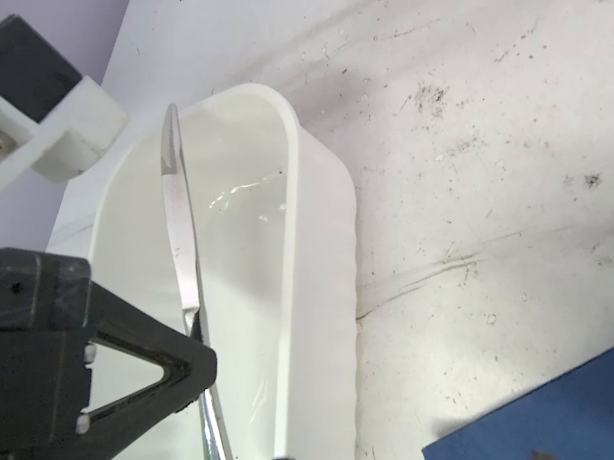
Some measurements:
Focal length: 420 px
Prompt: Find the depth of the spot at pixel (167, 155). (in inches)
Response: Roughly 8.7 in.

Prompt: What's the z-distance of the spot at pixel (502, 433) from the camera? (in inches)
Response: Roughly 6.3 in.

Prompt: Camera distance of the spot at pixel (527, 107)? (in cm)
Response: Roughly 18.6 cm.

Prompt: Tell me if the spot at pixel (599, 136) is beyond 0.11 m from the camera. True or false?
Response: True.

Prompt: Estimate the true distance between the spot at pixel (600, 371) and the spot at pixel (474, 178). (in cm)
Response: Roughly 9.9 cm.

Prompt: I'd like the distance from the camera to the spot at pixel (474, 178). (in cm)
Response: Roughly 19.7 cm.

